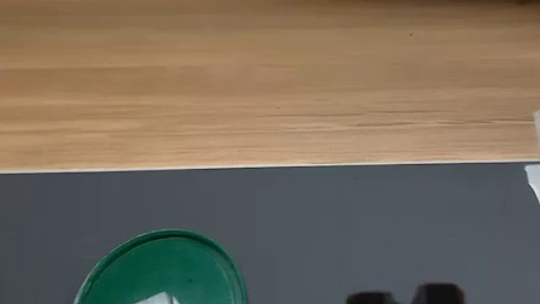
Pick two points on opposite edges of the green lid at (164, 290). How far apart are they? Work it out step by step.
Real span: about 8.5 cm
Edges: (78, 290), (244, 290)
Span in the image = 244 - 78 = 166 px
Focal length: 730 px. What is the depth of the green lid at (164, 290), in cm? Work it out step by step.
Distance = focal length * real span / span in the image = 730 * 8.5 / 166 = 37.4 cm
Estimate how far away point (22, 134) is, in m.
0.44
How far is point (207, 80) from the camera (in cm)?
46.0
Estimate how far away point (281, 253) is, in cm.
39.8
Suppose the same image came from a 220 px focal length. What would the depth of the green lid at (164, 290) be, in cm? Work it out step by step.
Distance = focal length * real span / span in the image = 220 * 8.5 / 166 = 11.3 cm
